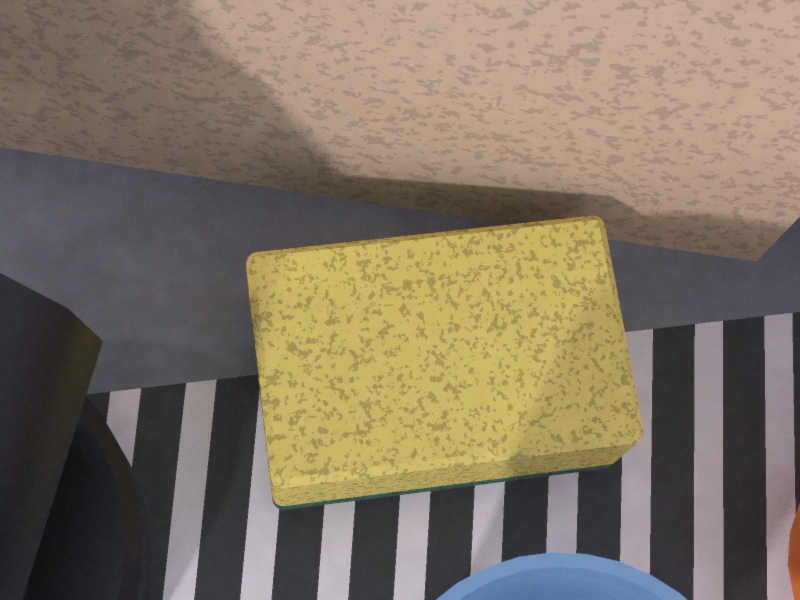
Measure the straight-line distance from the spot at (259, 87) to the sponge at pixel (440, 361). In millimeters, please.
around 84 mm
Is the spot at (259, 87) or the spot at (747, 309) the nearer one?
the spot at (259, 87)
I'm checking: the sponge at pixel (440, 361) further than 600 mm from the camera? (Y/N)
N
